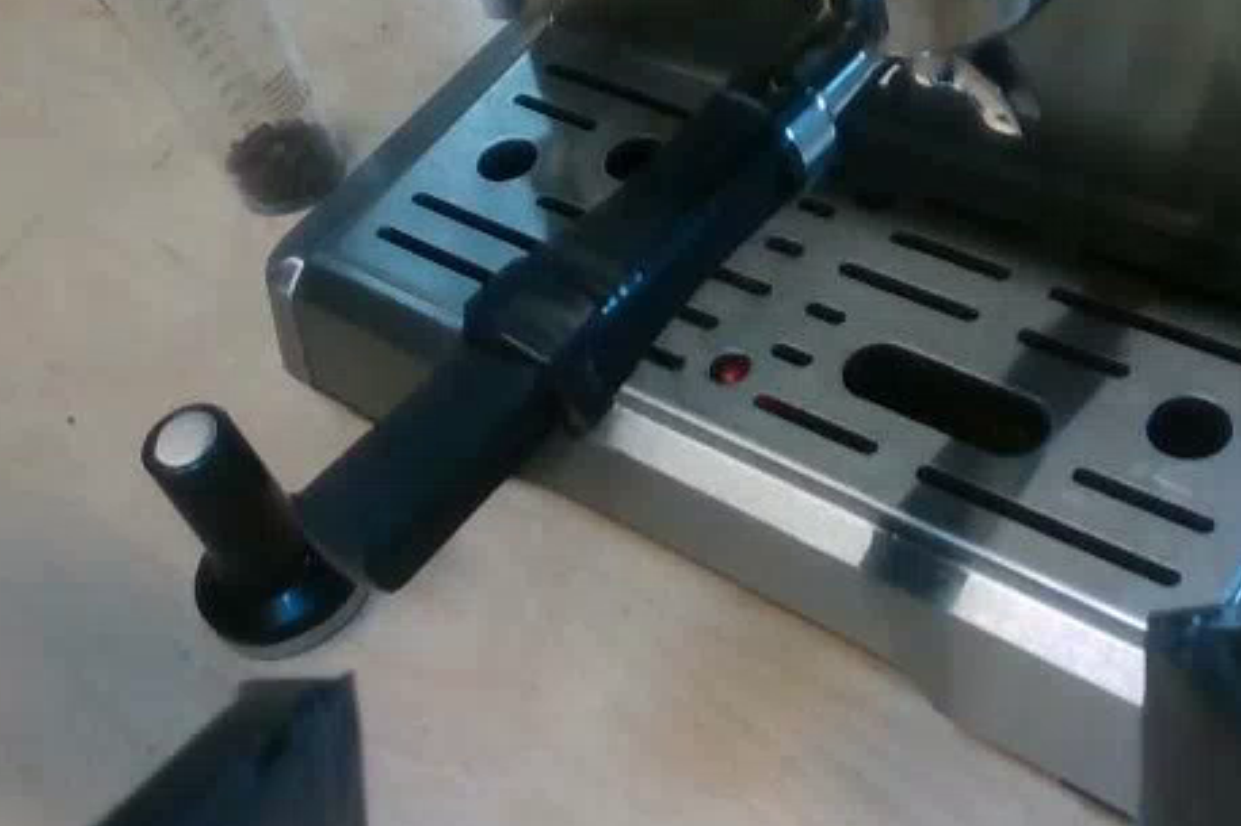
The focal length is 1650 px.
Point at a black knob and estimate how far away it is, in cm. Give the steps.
Location: (234, 515)
Edges: (152, 431), (311, 641)
Apparent size = √((311 - 152)² + (641 - 431)²) = 263 px
Real size ≈ 7.5 cm
Distance = focal length × real size / apparent size = 1650 × 7.5 / 263 = 47.1 cm
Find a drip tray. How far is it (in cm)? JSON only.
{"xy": [911, 529], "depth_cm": 39.0}
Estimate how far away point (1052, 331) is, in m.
0.421
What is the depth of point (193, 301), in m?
0.580
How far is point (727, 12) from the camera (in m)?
0.486
